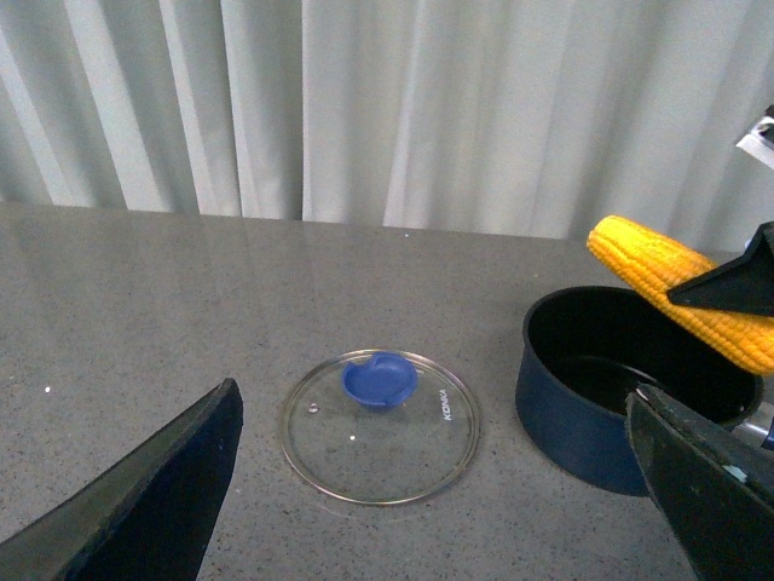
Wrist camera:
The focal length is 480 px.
Estimate the distance from the camera to the lid at (x=381, y=424). I need it in meters. Answer: 0.413
In camera terms, does the TCP go up or down to point at the lid at (x=381, y=424)? Answer: down
Where's the lid at (x=381, y=424) relative to the claw, left or right? Answer: left
